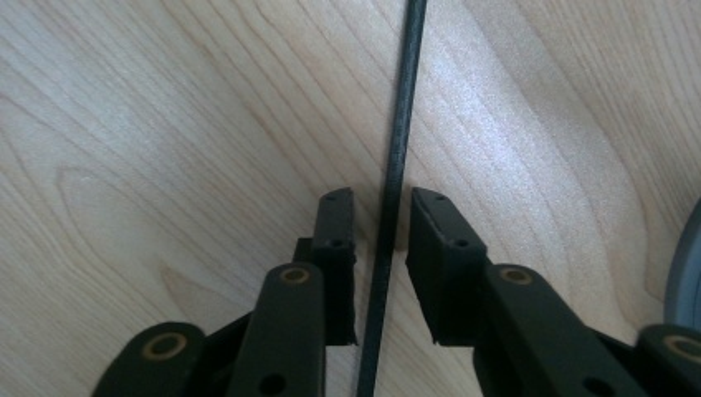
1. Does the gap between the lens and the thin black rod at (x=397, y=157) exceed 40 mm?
Yep.
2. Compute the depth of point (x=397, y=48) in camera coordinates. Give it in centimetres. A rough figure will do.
It's 10 cm away.
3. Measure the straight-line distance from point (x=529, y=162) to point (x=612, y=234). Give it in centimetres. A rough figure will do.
My estimate is 4 cm.
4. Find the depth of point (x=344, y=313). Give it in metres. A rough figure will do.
Estimated at 0.08 m.
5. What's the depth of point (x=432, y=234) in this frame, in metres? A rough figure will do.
Somewhere near 0.08 m.
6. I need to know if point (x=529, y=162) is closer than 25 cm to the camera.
Yep.
